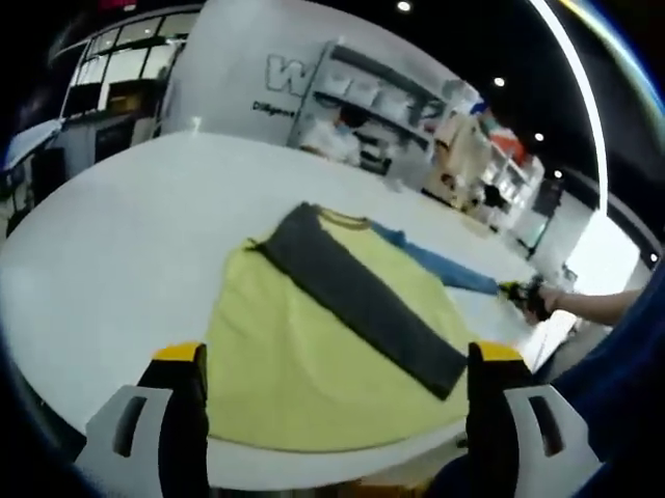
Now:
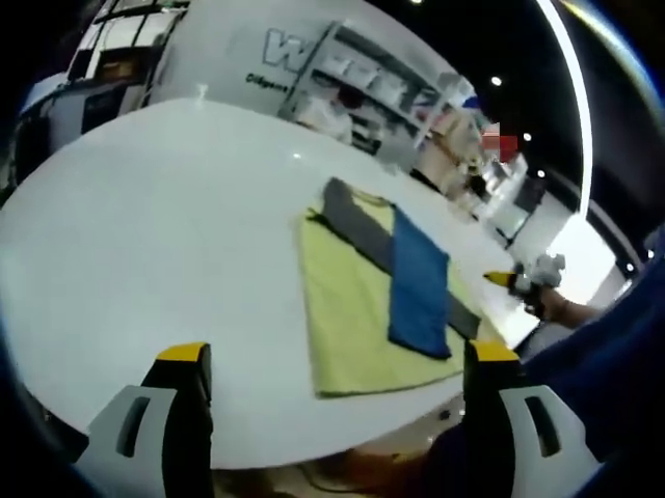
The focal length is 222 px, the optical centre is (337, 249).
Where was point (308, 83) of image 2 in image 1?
[311, 106]
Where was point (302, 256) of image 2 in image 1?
[225, 291]
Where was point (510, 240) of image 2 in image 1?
[532, 249]
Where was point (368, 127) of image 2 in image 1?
[378, 145]
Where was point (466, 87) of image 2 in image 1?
[470, 93]
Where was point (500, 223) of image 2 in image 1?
[520, 232]
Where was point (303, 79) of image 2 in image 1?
[307, 102]
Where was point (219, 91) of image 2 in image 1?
[227, 121]
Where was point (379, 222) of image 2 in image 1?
[347, 247]
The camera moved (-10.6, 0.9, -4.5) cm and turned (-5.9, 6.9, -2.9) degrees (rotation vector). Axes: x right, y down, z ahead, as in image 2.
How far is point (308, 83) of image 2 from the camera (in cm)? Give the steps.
Match in image 1: (311, 106)
Lens distortion: too large to triangulate
Depth by eye ≈ 204.9 cm
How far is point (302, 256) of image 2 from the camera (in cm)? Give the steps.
Match in image 1: (225, 291)
Lens distortion: too large to triangulate
Depth by eye ≈ 24.2 cm
